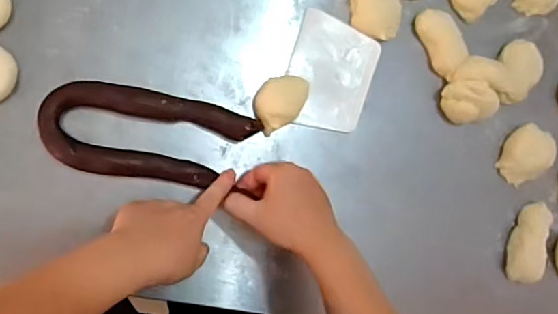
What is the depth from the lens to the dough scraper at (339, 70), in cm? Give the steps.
Edges: (344, 22), (309, 126)
Physical span parallel to the image plane ~ 12.5 cm
Span in the image = sqrt((344 - 309)**2 + (126 - 22)**2) = 110 px
Focal length ~ 540 px
Depth = focal length * physical span / span in the image = 540 * 12.5 / 110 = 61.4 cm
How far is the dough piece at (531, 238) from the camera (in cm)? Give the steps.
Edges: (534, 202), (524, 283)
Physical span parallel to the image plane ~ 9.3 cm
Span in the image = sqrt((534 - 524)**2 + (283 - 202)**2) = 82 px
Depth = focal length * physical span / span in the image = 540 * 9.3 / 82 = 61.2 cm
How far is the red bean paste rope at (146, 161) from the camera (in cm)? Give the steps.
Edges: (42, 99), (259, 132)
Physical span parallel to the image plane ~ 23.2 cm
Span in the image = sqrt((259 - 42)**2 + (132 - 99)**2) = 219 px
Depth = focal length * physical span / span in the image = 540 * 23.2 / 219 = 57.2 cm
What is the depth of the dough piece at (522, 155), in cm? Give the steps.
Edges: (502, 178), (548, 132)
Physical span parallel to the image plane ~ 7.4 cm
Span in the image = sqrt((548 - 502)**2 + (178 - 132)**2) = 65 px
Depth = focal length * physical span / span in the image = 540 * 7.4 / 65 = 61.5 cm
